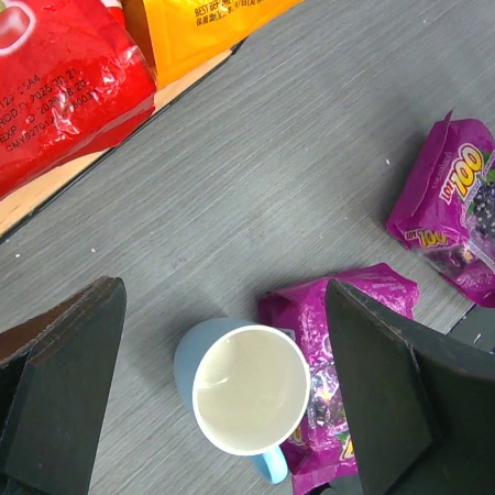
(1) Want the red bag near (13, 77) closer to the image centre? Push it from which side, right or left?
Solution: left
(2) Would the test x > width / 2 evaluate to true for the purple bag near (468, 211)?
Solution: yes
